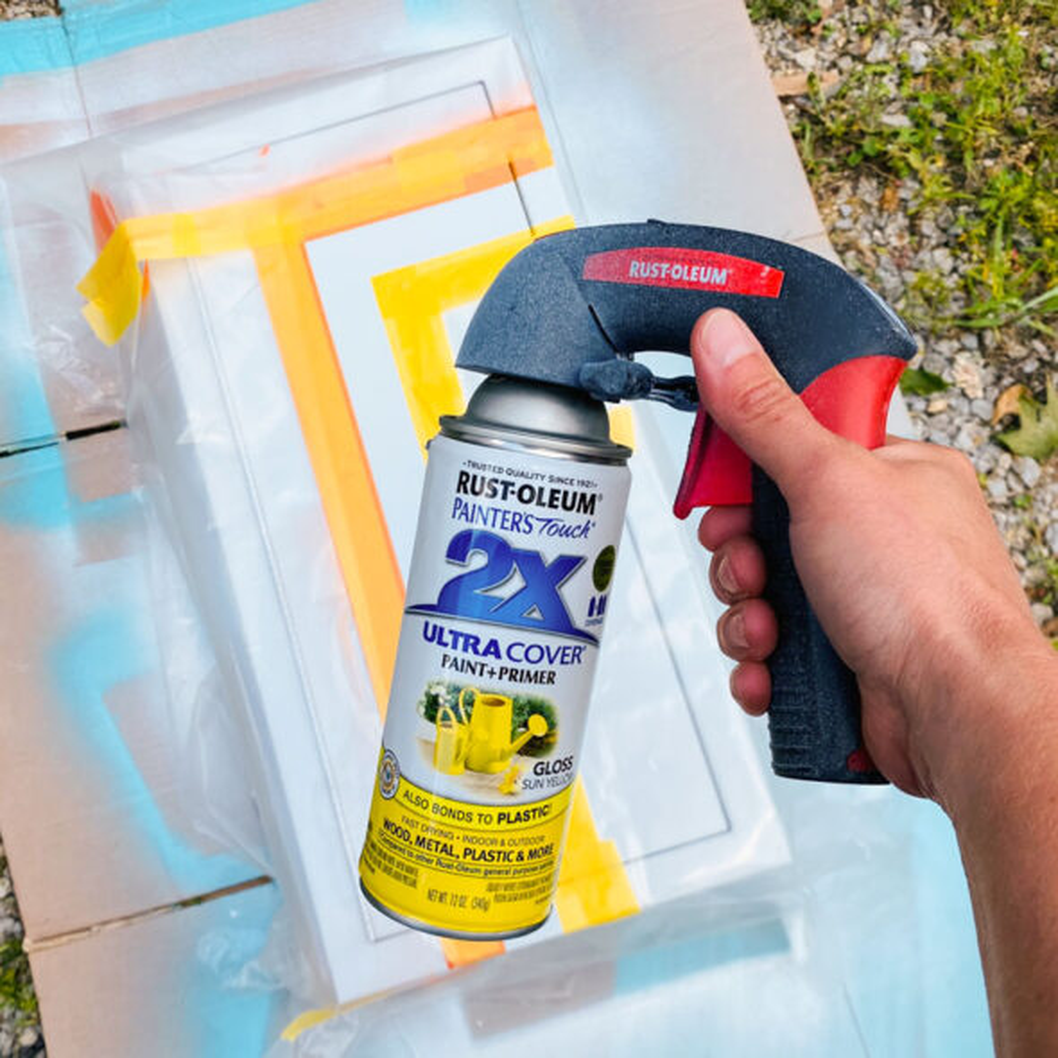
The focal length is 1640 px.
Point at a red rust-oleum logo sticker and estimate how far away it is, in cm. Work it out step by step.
Position in the image: (684, 271)
Edge pixels: (585, 262), (780, 278)
Size in the image = √((780 - 585)² + (278 - 262)²) = 196 px
Physical size ≈ 6.6 cm
Distance = focal length · physical size / size in the image = 1640 · 6.6 / 196 = 55.2 cm
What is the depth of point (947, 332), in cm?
83.0
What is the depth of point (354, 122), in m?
0.705
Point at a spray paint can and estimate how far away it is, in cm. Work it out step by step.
Position in the image: (495, 660)
Edge pixels: (447, 935), (544, 386)
Size in the image = √((544 - 447)² + (935 - 386)²) = 558 px
Physical size ≈ 18.8 cm
Distance = focal length · physical size / size in the image = 1640 · 18.8 / 558 = 55.3 cm
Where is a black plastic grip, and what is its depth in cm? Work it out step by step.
Position in the image: (804, 667)
Edge pixels: (757, 470), (832, 779)
Size in the image = √((832 - 757)² + (779 - 470)²) = 318 px
Physical size ≈ 11.4 cm
Distance = focal length · physical size / size in the image = 1640 · 11.4 / 318 = 58.8 cm
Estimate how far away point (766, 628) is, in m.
0.617
